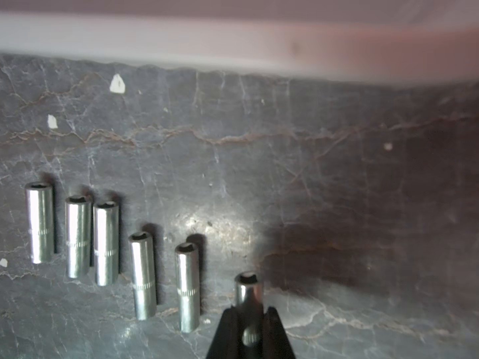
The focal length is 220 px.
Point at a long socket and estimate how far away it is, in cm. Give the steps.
Pixel: (39, 191)
Opposite edges: (38, 181), (44, 262)
Apparent span = sqrt((44 - 38)**2 + (262 - 181)**2) = 81 px
Real span ~ 4.8 cm
Distance from the camera = focal length * real span / apparent span = 220 * 4.8 / 81 = 13.0 cm
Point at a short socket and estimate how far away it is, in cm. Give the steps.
Pixel: (77, 203)
Opposite edges: (78, 195), (78, 277)
Apparent span = 277 - 195 = 82 px
Real span ~ 4.7 cm
Distance from the camera = focal length * real span / apparent span = 220 * 4.7 / 82 = 12.6 cm
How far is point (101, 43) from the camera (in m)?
0.10
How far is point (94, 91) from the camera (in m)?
0.11
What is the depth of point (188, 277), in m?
0.11
